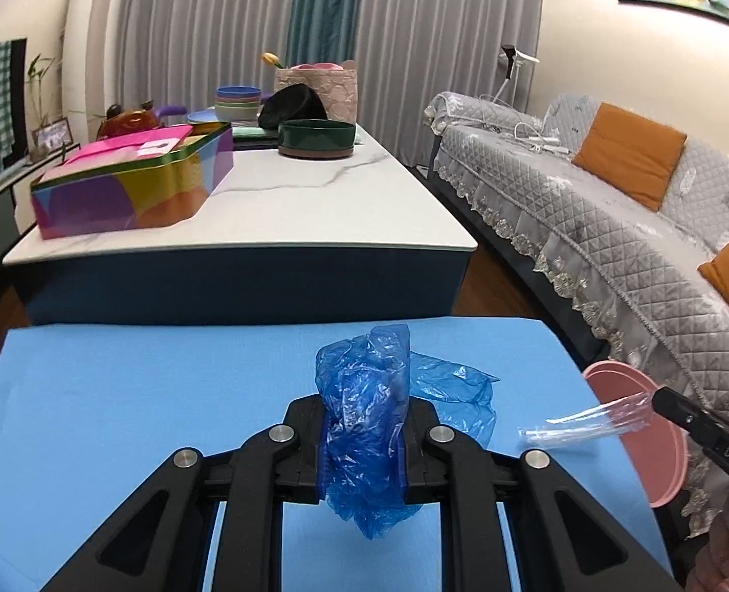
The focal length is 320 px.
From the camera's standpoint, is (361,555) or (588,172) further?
(588,172)

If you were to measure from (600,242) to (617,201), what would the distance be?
0.985ft

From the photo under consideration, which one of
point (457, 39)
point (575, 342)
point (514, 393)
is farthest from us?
point (457, 39)

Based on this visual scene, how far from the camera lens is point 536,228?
839 millimetres

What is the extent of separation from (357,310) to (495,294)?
77.9 cm

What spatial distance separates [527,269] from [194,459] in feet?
3.35

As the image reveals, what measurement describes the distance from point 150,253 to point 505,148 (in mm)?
1198

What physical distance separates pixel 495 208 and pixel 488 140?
0.32 metres

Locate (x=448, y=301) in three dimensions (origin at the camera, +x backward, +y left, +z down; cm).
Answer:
(-34.1, -9.3, 0.6)

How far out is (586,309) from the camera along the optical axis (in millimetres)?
654

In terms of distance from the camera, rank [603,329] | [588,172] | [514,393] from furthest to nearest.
[588,172] → [603,329] → [514,393]

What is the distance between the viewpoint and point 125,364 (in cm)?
24.5

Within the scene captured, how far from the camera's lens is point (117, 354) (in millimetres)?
252

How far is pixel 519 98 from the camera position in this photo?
175.1cm

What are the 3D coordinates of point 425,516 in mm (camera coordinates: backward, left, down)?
(-184, -45, 160)

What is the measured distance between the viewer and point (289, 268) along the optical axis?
0.914 feet

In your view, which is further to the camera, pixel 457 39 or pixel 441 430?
pixel 457 39

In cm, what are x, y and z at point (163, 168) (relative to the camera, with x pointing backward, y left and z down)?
(-23.3, 18.7, -11.9)

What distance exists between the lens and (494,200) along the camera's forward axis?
1.06 m

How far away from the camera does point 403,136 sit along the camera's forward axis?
76.18 inches

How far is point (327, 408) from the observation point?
9.2 centimetres

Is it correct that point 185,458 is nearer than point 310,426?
Yes

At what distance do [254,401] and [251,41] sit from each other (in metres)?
2.05
